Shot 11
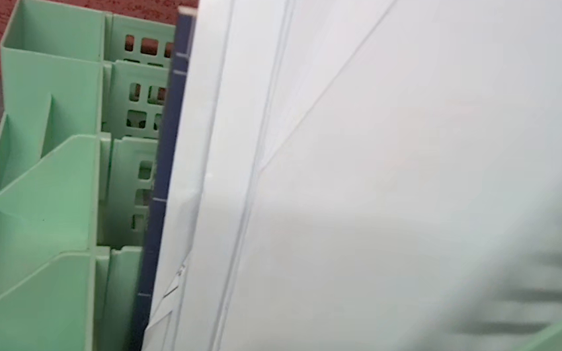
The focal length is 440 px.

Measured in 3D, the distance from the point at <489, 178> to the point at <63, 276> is 172 millimetres.
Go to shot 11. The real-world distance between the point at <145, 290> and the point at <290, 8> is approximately 123 millimetres.
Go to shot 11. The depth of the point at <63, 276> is 180 millimetres.
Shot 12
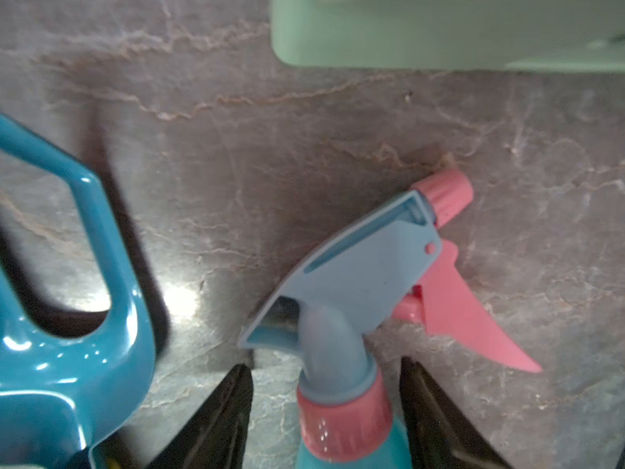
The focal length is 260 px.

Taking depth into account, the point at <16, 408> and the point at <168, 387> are 42 millimetres apart.
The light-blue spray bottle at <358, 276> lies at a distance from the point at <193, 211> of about 55 millimetres.
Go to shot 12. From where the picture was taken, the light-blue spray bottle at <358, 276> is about 81 millimetres away.
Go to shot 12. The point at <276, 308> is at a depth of 94 millimetres.
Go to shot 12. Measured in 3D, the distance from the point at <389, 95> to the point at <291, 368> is 101 millimetres.
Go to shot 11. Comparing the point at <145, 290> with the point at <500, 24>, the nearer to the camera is the point at <500, 24>.
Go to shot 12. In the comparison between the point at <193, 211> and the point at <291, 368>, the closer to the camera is the point at <193, 211>.
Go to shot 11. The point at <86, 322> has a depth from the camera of 158 millimetres.
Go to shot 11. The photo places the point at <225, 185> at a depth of 148 millimetres.
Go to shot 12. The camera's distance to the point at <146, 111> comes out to 73 millimetres.
